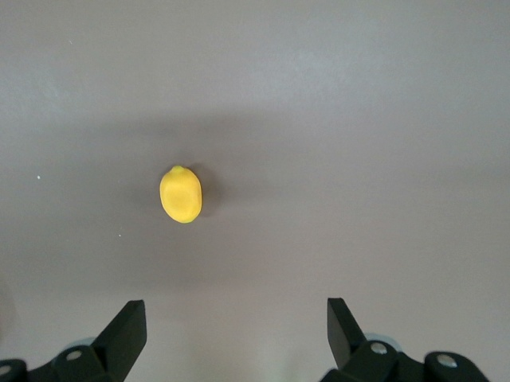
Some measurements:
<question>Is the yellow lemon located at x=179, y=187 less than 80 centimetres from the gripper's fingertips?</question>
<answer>Yes.</answer>
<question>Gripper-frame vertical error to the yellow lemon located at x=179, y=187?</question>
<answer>3.3 centimetres up.</answer>
